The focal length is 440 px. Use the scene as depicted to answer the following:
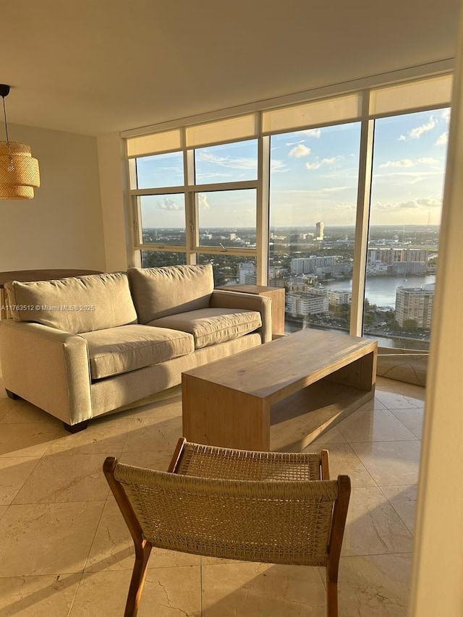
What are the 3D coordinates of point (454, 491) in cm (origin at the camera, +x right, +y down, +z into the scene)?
(23, 19, 45)

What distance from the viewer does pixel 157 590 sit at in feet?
4.98

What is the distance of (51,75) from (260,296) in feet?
8.15

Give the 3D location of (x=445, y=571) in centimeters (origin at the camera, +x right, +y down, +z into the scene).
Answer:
(22, 28, 46)

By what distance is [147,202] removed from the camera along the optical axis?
5.89m

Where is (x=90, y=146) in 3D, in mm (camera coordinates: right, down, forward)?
(-1947, -2243, 6082)

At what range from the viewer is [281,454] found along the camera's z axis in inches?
59.9

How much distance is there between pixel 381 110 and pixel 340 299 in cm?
168

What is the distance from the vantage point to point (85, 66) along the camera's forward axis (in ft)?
11.0

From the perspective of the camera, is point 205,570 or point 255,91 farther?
point 255,91

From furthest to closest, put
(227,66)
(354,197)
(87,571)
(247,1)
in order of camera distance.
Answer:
1. (354,197)
2. (227,66)
3. (247,1)
4. (87,571)

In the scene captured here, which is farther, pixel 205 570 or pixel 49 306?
pixel 49 306

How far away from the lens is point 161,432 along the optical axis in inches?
105

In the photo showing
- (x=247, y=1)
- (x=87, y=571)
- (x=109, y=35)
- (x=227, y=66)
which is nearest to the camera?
(x=87, y=571)

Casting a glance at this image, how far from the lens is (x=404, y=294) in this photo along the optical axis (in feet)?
12.4

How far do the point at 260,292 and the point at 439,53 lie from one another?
233cm

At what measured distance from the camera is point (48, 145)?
5.62m

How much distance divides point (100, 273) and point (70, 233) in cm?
223

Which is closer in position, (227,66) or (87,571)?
(87,571)

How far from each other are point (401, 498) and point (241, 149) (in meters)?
3.86

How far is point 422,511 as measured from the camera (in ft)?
1.56

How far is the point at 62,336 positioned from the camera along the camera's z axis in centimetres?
256

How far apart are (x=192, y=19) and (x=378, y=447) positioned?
2705 millimetres
